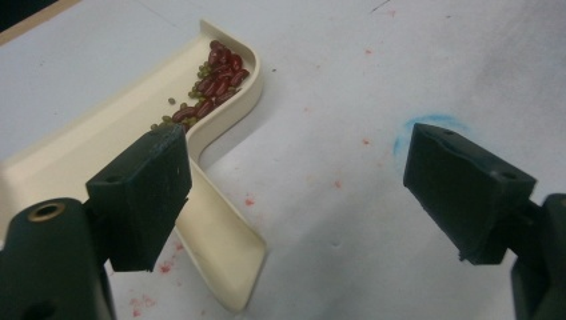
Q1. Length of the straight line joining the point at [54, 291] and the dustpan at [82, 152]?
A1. 0.177 m

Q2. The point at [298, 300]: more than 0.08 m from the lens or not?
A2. yep

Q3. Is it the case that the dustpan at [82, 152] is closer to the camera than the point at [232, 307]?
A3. nope

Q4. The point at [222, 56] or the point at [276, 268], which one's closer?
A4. the point at [276, 268]

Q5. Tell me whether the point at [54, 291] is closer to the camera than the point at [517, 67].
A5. yep

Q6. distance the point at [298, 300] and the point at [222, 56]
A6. 0.167 m

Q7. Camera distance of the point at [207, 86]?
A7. 0.196 m

